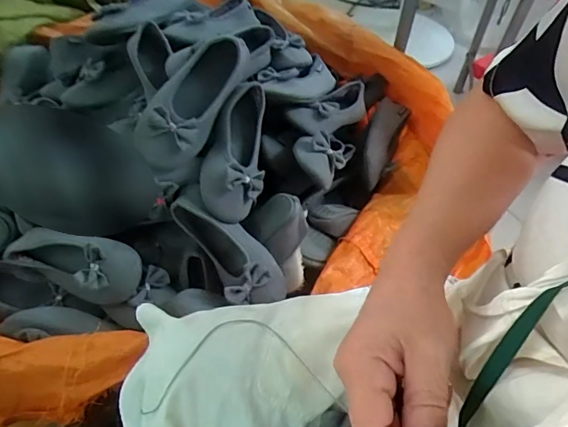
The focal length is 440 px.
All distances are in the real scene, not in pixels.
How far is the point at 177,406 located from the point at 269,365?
0.264ft

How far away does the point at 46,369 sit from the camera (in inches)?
22.82

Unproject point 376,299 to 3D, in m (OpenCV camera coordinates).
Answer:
(0.058, 0.054, 0.278)

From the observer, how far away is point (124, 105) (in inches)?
32.10

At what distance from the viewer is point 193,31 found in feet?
2.72

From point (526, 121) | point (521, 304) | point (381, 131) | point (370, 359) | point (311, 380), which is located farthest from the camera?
point (381, 131)

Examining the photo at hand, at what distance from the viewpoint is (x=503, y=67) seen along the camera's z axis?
1.137 feet

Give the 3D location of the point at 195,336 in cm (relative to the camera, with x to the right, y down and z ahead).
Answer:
(-7.7, 10.7, 38.6)

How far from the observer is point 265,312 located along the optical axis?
41.6 cm

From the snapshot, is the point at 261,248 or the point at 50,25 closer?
the point at 261,248

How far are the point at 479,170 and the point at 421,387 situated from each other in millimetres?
163

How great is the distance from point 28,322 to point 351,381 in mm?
590

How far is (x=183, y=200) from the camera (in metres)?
0.68

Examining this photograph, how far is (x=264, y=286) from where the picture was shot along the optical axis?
0.67 m

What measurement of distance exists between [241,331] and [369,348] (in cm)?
16.7

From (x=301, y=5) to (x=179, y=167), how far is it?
31.66 inches

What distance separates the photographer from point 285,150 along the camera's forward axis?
845mm

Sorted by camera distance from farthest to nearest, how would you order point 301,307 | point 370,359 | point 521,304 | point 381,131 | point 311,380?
point 381,131 → point 301,307 → point 311,380 → point 370,359 → point 521,304

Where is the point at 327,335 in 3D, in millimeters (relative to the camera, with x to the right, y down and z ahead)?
(38, 106, 387)

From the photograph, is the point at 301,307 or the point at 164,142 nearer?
the point at 301,307

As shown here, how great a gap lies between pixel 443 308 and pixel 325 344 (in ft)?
0.48

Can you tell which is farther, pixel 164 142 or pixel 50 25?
pixel 50 25

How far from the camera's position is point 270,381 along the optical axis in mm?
367
